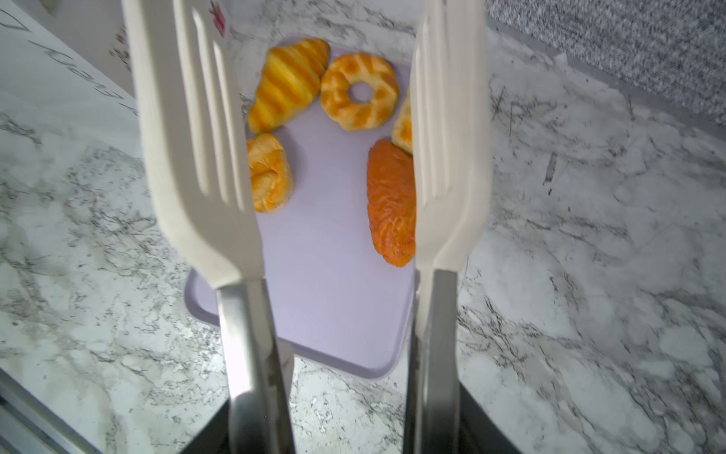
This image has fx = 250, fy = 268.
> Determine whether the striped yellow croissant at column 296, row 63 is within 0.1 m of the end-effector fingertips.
No.
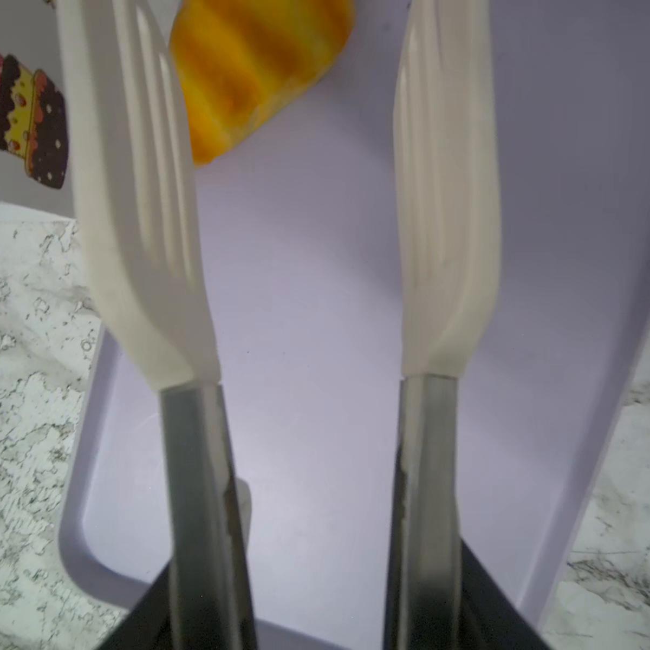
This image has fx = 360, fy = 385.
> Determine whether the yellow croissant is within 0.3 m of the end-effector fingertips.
Yes.
